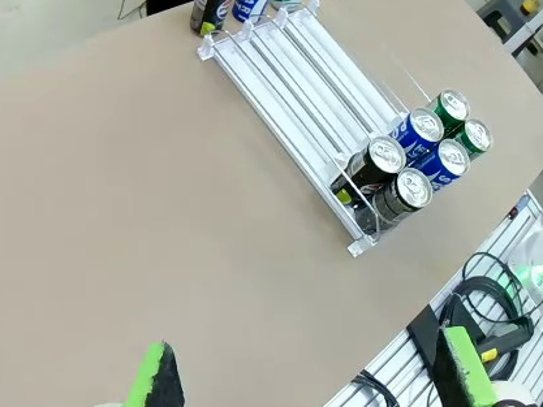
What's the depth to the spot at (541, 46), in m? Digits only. 2.752
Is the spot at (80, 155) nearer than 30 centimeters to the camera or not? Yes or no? no
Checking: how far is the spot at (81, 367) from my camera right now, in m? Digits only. 0.476
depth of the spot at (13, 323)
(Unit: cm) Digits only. 46.6
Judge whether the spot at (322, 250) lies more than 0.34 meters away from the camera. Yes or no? yes
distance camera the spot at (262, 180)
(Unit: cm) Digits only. 63.7
